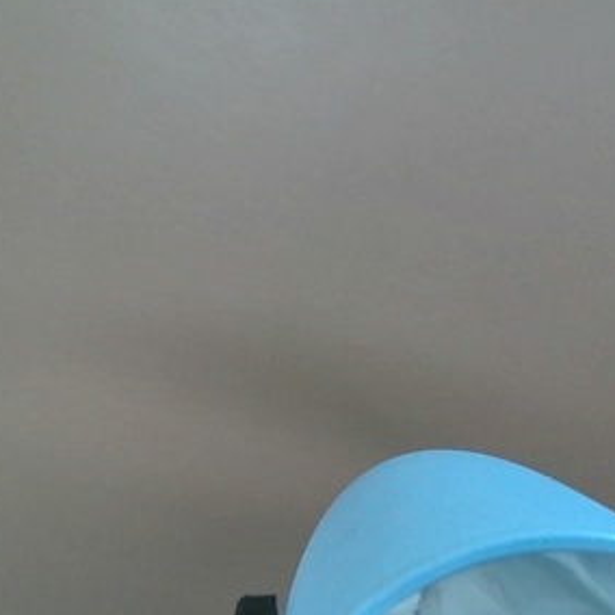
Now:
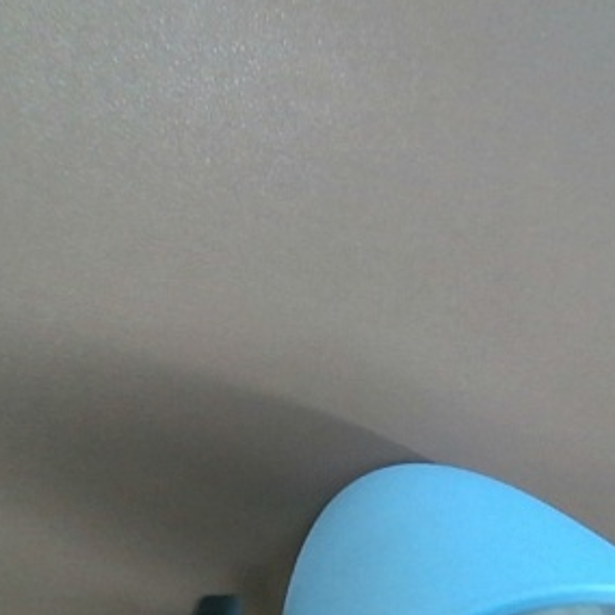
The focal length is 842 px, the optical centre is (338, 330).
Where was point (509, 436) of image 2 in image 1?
[594, 197]
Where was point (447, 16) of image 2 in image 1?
out of view
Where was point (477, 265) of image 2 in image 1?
[569, 114]
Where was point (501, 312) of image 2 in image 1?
[583, 136]
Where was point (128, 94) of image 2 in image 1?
[396, 56]
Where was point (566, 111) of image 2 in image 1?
[605, 31]
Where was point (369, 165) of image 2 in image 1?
[511, 73]
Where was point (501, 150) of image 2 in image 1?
[575, 56]
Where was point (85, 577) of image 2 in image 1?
[398, 287]
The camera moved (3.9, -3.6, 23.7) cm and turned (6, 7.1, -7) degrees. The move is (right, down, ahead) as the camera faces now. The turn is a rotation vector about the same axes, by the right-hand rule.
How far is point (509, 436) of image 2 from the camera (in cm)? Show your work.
Same point in image 1: (594, 197)
Lens distortion: small
With the camera's turn undone = (594, 197) rotated by (-6, -7.1, 7) degrees = (490, 313)
Parallax in y = 313 - 436 = -123 px
Pixels from centre = 313 - 330 = -17 px
Depth = (focal length * move down - pixels from centre * move ahead) / parallax = (842 * (-3.6) - (-17) * 23.7) / (-123) = (-3031.2 - (-402.9)) / (-123) = -2628.3 / (-123) = 21.4 cm
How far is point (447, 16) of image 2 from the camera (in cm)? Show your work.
Same point in image 1: out of view, so can't triangulate
Estimated depth: about 19.9 cm
